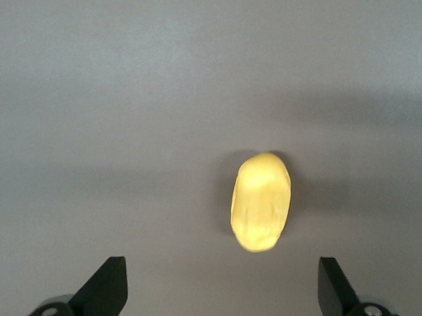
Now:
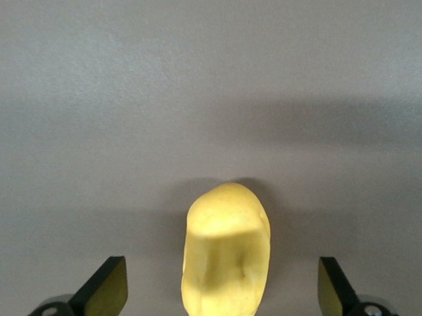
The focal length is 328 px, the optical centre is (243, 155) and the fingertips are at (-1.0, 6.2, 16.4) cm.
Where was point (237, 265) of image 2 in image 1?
[272, 204]
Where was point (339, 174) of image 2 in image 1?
[345, 150]
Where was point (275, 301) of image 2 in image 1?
[291, 237]
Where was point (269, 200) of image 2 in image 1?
[292, 166]
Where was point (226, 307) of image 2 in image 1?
[261, 229]
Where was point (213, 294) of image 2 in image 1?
[253, 221]
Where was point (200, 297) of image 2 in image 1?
[244, 222]
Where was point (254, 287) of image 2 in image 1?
[279, 219]
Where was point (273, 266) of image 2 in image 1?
[292, 211]
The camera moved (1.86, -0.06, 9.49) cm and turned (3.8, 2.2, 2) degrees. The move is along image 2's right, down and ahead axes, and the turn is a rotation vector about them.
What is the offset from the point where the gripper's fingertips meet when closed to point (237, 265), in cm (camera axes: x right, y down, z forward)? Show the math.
Match in image 1: (272, 204)
Lens distortion: small
Corrected for the turn = (272, 204) rotated by (-3.8, -2.2, -2) degrees = (262, 225)
Parallax in y = 225 − 265 = -40 px
Pixels from centre = 225 − 155 = 70 px
Depth = (focal length × move down − pixels from centre × move ahead) ÷ parallax = (328 × (-0.06) − 70 × 9.49) ÷ (-40) = (-19.68 − 664.3) ÷ (-40) = -683.98 ÷ (-40) = 17.1 cm
Right of the camera = (x − centre x) × depth ÷ focal length = (237 − 243) × 17.1 ÷ 328 = -0.3 cm
Down from the camera = (y − centre y) × depth ÷ focal length = (265 − 155) × 17.1 ÷ 328 = 5.7 cm
From the fingertips = (right, down, depth) − fingertips = (-0.3, 5.7, 17.1) − (-1.0, 6.2, 16.4) = (0.7, -0.5, 0.7) cm
Would the fingertips close on that exact spot? maybe
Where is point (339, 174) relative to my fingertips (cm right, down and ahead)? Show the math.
Match in image 1: (345, 150)
Lens distortion: small
Corrected for the turn = (345, 150) rotated by (-3.8, -2.2, -2) degrees = (332, 168)
Parallax in x = 332 − 339 = -7 px, too small to triangulate
Depth by eye ≈ 21.3 cm
Right of the camera = (x − centre x) × depth ÷ focal length = (339 − 243) × 21.3 ÷ 328 = 6.2 cm
Down from the camera = (y − centre y) × depth ÷ focal length = (174 − 155) × 21.3 ÷ 328 = 1.2 cm
From the fingertips = (right, down, depth) − fingertips = (6.2, 1.2, 21.3) − (-1.0, 6.2, 16.4) = (7.2, -5.0, 4.9) cm
Would the fingertips close on that exact spot? no
